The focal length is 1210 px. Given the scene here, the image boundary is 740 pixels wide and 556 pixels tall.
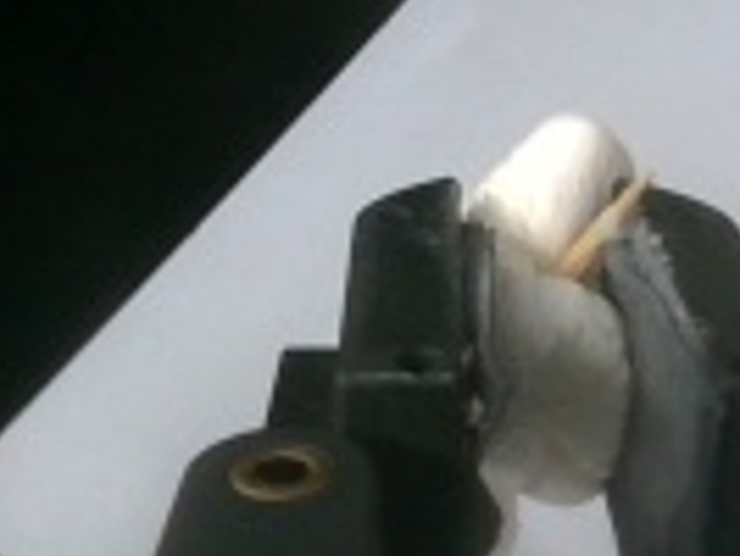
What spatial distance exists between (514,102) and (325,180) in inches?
3.50

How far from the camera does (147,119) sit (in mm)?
1089

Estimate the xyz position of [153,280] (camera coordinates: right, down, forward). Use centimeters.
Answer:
(-9.1, 0.1, 51.4)

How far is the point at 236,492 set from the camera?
71 millimetres

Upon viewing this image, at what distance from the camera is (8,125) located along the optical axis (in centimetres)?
103.6

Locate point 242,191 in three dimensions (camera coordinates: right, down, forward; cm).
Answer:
(-5.4, -3.7, 51.7)

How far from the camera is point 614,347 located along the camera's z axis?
96 mm

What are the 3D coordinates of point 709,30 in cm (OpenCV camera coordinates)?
(11.2, -8.1, 39.0)

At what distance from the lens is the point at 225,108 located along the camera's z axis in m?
1.121

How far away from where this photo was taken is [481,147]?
16.86 inches

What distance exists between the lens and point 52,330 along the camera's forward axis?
43.48 inches

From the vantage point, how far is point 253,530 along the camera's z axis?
0.068 meters

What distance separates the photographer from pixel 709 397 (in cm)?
7.6
